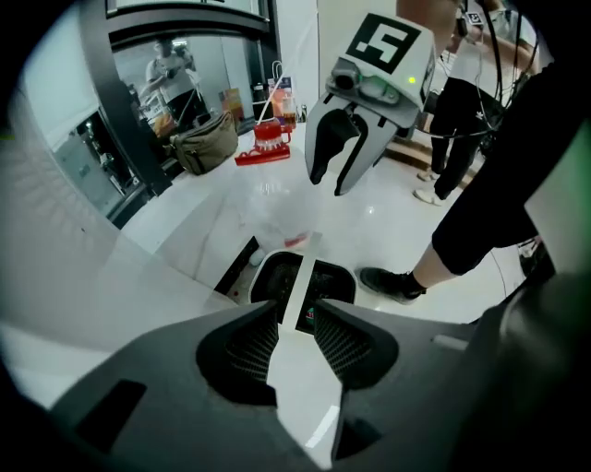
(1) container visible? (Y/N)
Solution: Y
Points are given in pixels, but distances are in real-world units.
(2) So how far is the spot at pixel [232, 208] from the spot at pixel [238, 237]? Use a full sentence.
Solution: The vector from the spot at pixel [232, 208] to the spot at pixel [238, 237] has a length of 5 inches.
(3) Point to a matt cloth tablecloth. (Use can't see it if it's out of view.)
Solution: can't see it
